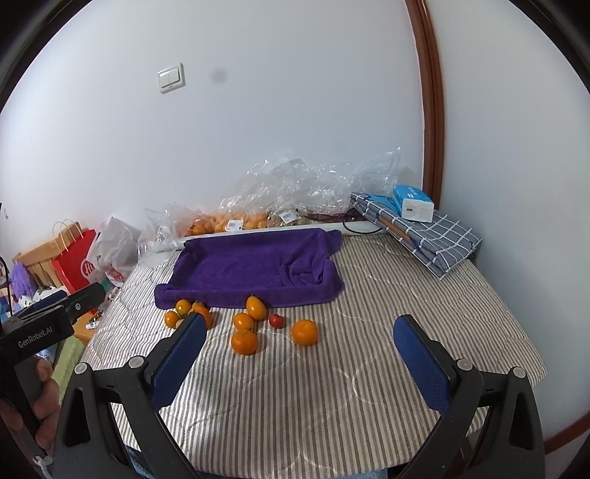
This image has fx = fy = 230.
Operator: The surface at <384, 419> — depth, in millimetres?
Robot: Approx. 208 millimetres.
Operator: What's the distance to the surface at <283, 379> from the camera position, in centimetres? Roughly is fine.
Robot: Approx. 28 centimetres.
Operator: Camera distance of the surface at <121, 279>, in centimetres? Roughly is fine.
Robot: Approx. 63 centimetres.
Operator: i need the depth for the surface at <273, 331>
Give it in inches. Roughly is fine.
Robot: Approx. 14 inches.
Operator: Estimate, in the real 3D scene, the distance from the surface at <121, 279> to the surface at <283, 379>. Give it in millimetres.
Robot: Approx. 722 millimetres.
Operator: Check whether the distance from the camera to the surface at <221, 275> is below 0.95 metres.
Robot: Yep.
